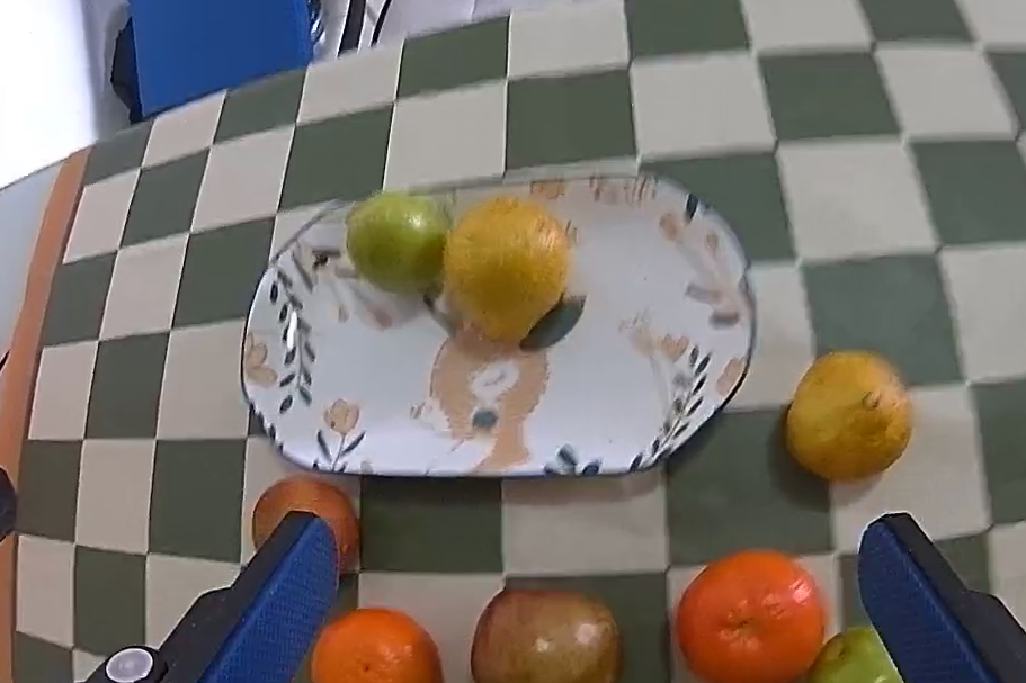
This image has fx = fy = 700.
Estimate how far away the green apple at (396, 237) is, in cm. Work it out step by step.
Actual span ≈ 5.0 cm
Edges: (387, 290), (404, 192)
Span in the image = √((404 − 387)² + (290 − 192)²) = 99 px
Depth = focal length × actual span ÷ span in the image = 700 × 5.0 ÷ 99 = 35.4 cm
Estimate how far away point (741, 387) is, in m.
0.34
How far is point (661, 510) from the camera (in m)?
0.32
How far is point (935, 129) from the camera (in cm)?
36.9
